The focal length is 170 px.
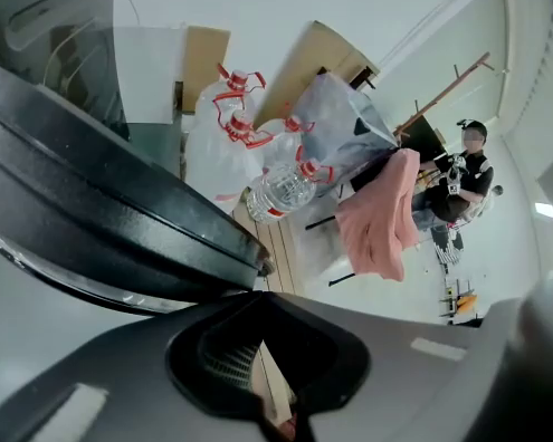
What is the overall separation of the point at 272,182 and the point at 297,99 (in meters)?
0.648

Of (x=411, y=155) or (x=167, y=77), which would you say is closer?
(x=167, y=77)

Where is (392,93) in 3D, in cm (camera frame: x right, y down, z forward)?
(107.9, -113.4, 112.1)

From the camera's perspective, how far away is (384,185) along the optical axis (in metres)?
0.837

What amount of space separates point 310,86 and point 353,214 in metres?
0.827

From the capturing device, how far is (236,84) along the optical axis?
472mm

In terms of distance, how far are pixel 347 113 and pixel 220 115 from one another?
0.609 metres

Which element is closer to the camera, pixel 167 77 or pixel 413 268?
pixel 167 77

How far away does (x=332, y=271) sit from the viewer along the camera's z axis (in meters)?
1.322

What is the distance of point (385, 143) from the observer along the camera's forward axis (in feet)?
2.586

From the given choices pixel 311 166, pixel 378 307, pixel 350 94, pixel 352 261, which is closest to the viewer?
pixel 311 166

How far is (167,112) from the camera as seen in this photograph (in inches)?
24.38

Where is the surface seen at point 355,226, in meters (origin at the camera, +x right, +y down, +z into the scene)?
(0.499, 0.034, 1.012)

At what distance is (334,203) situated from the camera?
5.154 ft

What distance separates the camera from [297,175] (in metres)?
0.685

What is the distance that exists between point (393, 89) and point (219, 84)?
154.4cm

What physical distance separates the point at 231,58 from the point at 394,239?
1.328 m

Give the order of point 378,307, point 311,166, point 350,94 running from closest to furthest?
point 311,166 < point 350,94 < point 378,307

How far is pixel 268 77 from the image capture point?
744 millimetres

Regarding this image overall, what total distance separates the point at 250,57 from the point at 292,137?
0.472 metres

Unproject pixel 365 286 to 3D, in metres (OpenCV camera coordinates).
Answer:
(0.868, 0.636, 1.490)

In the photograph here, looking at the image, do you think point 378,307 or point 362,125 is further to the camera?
point 378,307

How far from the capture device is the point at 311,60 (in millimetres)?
673
